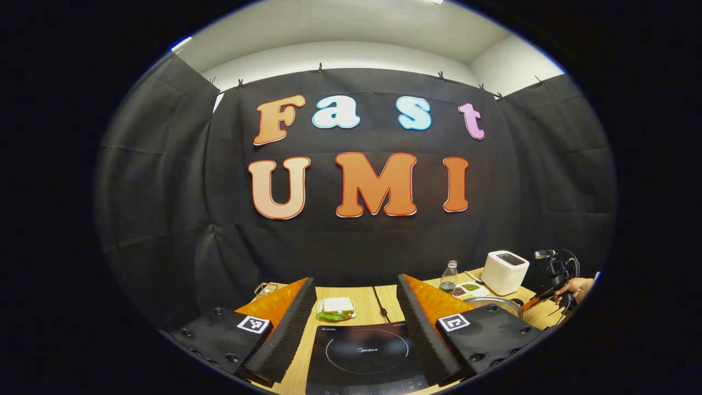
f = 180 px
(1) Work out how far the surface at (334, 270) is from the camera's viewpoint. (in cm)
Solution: 77.5 cm
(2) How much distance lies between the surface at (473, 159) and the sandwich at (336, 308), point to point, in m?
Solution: 0.958 m
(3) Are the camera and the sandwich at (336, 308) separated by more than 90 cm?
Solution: no
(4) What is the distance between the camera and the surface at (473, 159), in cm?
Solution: 71.4 cm
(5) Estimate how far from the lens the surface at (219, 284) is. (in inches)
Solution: 23.8 in
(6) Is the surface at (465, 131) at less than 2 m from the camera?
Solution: yes
